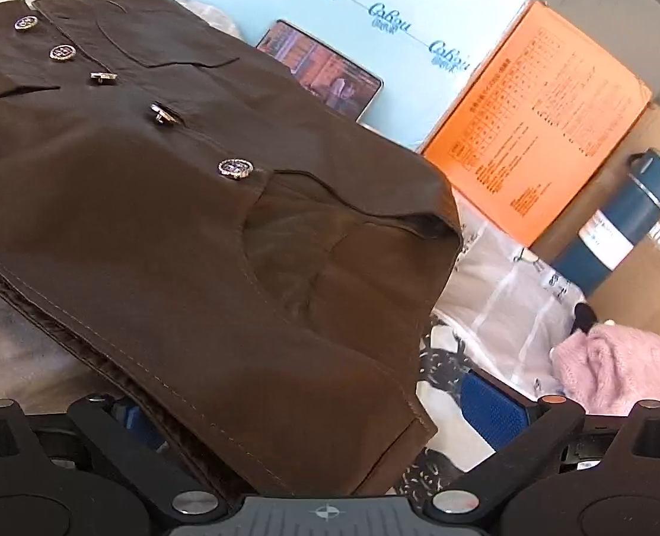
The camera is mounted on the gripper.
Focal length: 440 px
Q: Give me the range from the camera to pixel x=322, y=67. Answer in mm. No need to be exact. Return JSON.
A: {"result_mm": 506}
Q: Please report the distance between the lens and pixel x=490, y=21. Answer in mm. No need to be exact. Return JSON.
A: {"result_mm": 447}
Q: From this vantage point, how far off is pixel x=258, y=235, in mm? No need to be exact. Return JSON.
A: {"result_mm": 230}
Q: Checking: how far is pixel x=637, y=343 from my camera right now, in mm? No need to be exact. Return JSON.
A: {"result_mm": 288}
Q: whether pixel x=172, y=176 is farther from the viewer than pixel x=481, y=325
Return JSON.
A: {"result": false}
Q: how far away is pixel x=248, y=243 from the camera in this shot
Answer in mm. No need to be exact. Return JSON.
A: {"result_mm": 221}
